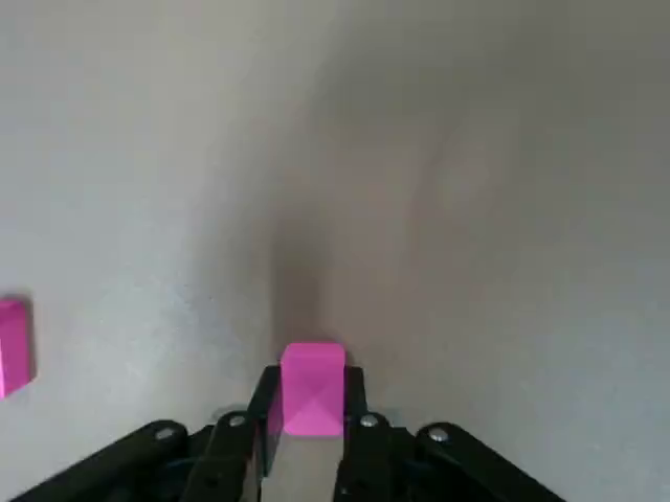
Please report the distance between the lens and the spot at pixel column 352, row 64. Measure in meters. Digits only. 0.140
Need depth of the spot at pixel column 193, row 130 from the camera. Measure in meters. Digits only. 0.147
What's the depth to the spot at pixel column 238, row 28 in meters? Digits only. 0.140
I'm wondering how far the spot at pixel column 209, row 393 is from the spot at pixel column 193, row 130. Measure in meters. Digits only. 0.105
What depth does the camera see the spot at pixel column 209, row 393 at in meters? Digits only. 0.168
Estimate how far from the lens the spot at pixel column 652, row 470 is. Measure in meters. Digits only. 0.164
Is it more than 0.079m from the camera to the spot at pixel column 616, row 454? Yes.
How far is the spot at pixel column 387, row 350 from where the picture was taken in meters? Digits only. 0.160
